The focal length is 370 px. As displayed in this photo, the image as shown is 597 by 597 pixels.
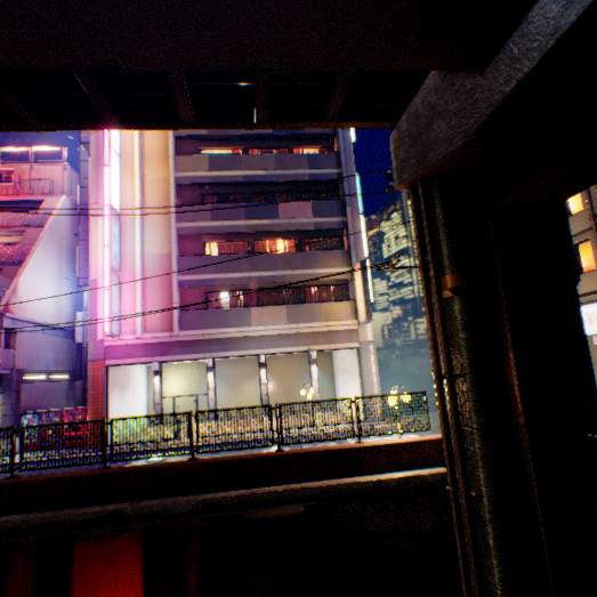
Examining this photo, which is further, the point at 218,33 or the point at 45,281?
the point at 45,281

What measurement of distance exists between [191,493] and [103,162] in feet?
64.4

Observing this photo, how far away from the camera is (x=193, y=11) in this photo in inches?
191

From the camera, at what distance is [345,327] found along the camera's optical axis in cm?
2112

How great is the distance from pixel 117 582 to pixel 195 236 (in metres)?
18.0

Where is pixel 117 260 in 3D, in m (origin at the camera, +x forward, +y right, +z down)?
(19.66, -9.81, -2.00)

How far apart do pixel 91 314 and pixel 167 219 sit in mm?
6773

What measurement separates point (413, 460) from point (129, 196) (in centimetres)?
2019

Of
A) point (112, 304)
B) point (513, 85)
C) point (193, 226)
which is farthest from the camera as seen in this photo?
point (193, 226)

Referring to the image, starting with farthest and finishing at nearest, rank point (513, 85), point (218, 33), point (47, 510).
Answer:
point (47, 510) → point (513, 85) → point (218, 33)

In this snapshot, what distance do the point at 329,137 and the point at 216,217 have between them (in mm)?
9597

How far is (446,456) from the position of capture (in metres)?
8.47

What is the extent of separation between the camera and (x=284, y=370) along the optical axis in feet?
90.8

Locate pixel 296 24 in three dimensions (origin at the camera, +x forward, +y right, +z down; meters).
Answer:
(5.14, -0.03, -3.73)

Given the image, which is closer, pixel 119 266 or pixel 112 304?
pixel 112 304

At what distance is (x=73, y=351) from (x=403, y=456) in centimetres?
2433

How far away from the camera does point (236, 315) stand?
20.5m

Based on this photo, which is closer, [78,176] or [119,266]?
[119,266]

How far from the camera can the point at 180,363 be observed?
26954 mm

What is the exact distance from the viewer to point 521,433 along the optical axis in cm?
764

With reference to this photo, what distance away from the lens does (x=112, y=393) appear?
20.0 meters

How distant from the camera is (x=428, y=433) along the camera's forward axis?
1701 cm

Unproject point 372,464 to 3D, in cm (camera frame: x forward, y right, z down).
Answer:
(979, 201, 451)
